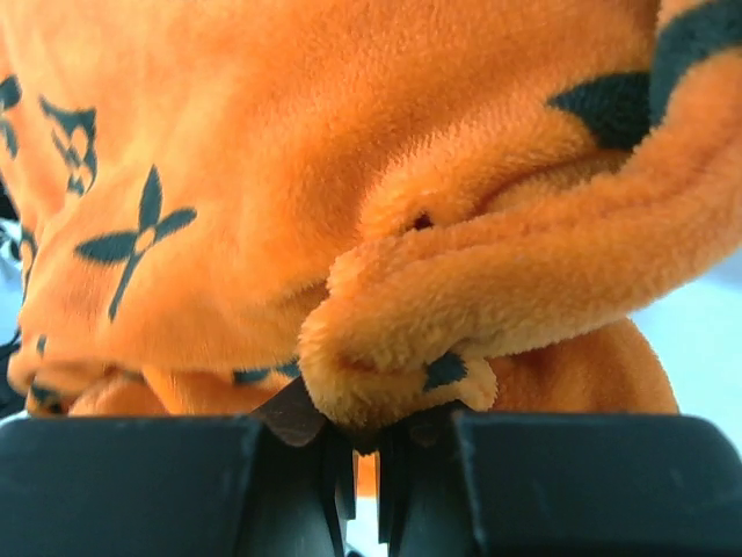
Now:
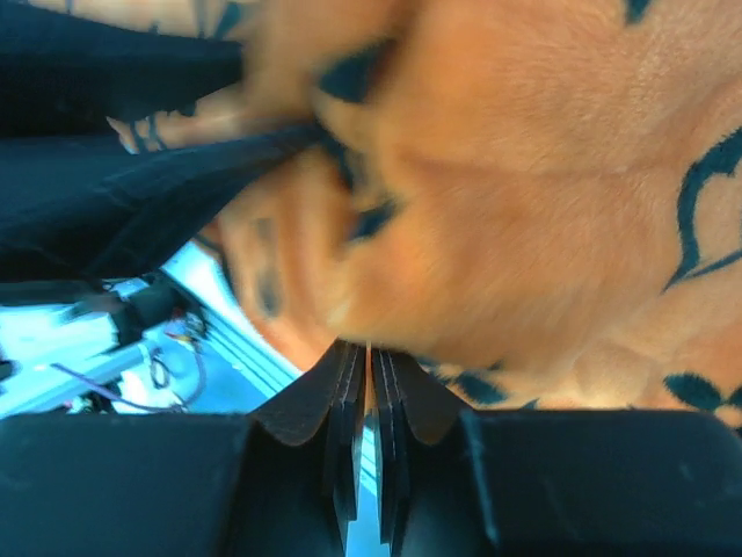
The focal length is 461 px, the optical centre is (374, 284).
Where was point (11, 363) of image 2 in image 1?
out of view
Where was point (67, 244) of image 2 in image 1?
out of view
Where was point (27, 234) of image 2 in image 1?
out of view
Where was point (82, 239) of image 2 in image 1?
out of view
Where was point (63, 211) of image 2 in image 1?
out of view
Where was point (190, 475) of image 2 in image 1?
on the gripper
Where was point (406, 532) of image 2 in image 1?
on the gripper
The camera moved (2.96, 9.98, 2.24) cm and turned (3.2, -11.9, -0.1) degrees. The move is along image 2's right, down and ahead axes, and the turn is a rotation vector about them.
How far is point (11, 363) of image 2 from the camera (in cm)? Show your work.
In image 1: out of view, so can't triangulate
Depth by eye ≈ 43.1 cm
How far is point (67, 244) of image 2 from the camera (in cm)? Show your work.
In image 1: out of view, so can't triangulate
Depth by eye ≈ 11.5 cm
